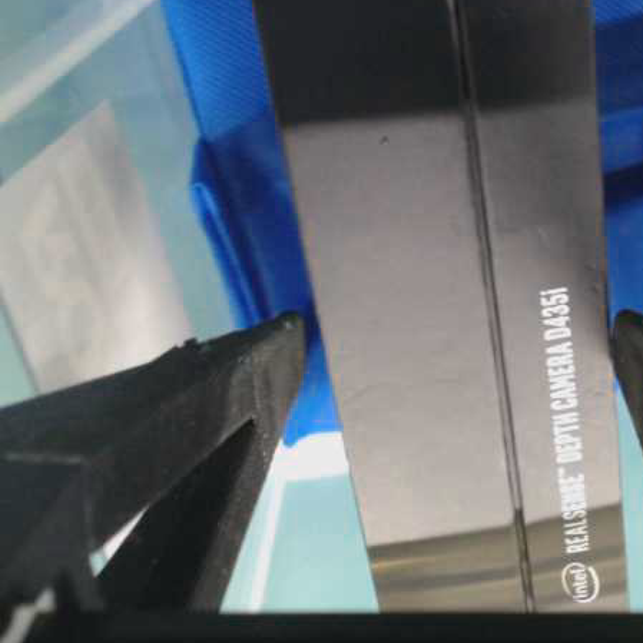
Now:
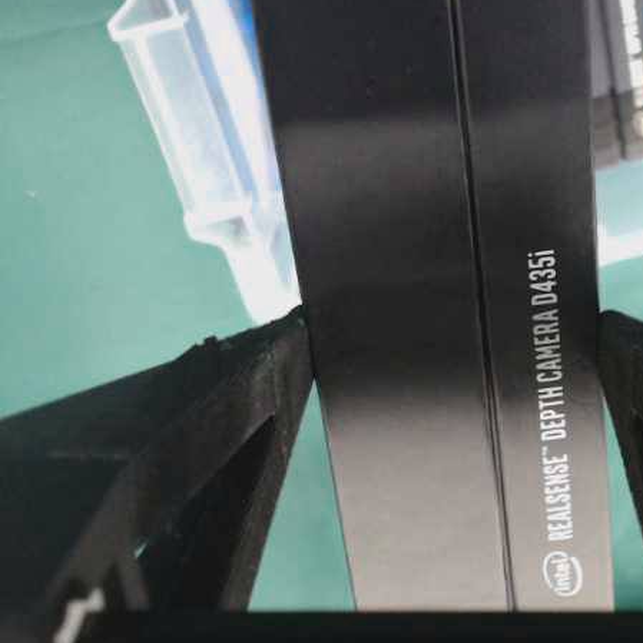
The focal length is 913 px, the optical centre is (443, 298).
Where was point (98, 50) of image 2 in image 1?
out of view
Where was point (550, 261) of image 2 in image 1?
moved
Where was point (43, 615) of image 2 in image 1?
on the gripper
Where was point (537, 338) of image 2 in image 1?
moved
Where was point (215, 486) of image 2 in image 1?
on the gripper
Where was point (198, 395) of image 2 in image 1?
on the gripper
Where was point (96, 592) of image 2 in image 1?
on the gripper
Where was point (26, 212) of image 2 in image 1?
out of view
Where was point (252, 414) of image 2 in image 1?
on the gripper
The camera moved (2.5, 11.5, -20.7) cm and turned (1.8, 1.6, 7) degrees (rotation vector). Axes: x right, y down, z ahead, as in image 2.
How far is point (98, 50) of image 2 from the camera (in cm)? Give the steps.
In image 1: out of view, so can't triangulate
Depth by eye ≈ 45.9 cm
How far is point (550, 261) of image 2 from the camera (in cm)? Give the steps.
In image 1: it moved, so can't triangulate
Depth by eye ≈ 15.8 cm
